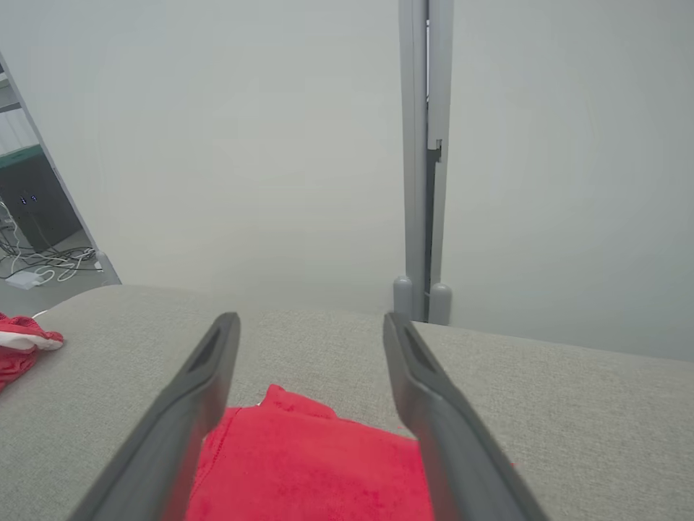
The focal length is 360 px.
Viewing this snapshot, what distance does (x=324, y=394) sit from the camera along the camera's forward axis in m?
0.320

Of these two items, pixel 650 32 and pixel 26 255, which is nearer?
pixel 650 32

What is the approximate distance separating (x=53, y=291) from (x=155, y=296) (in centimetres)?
133.6

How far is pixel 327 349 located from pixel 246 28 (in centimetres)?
55.5

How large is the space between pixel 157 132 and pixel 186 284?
0.424 meters

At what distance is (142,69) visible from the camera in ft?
2.308

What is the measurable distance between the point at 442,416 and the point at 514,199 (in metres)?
0.585

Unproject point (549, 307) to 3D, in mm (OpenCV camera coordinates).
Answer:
(352, 84, 659)

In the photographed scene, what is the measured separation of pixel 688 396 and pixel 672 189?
325 mm

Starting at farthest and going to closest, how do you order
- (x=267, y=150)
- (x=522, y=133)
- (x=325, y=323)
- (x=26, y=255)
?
(x=26, y=255) → (x=267, y=150) → (x=522, y=133) → (x=325, y=323)

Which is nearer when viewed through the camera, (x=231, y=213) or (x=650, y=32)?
(x=650, y=32)

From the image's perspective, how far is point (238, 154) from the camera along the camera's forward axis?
0.729m

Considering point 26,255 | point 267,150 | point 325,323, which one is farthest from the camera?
point 26,255

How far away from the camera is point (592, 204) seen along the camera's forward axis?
0.558 metres

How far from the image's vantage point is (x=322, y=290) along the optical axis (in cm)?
83.8

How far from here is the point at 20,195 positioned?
1686mm

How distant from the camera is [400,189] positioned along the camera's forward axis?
2.158 feet

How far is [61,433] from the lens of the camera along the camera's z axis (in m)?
0.298

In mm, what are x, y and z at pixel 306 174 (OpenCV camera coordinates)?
(-80, -166, 701)

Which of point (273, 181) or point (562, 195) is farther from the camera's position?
point (273, 181)

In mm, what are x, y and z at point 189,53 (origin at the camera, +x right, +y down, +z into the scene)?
(-295, -385, 658)

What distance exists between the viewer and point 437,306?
2.401ft

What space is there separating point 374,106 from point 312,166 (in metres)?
0.156
